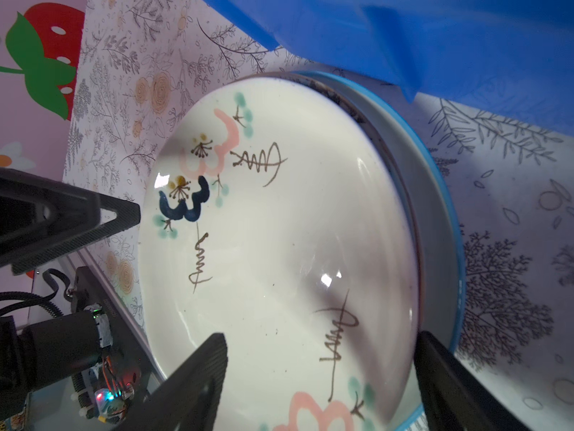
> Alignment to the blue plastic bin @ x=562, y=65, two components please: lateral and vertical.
Just 2.4 in right and 3.6 in up.
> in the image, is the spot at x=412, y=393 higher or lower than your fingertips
The spot at x=412, y=393 is lower in the image.
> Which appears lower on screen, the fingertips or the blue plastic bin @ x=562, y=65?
In the camera image, the fingertips appear lower than the blue plastic bin @ x=562, y=65.
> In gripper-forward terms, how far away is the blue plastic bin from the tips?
Roughly 0.2 in.
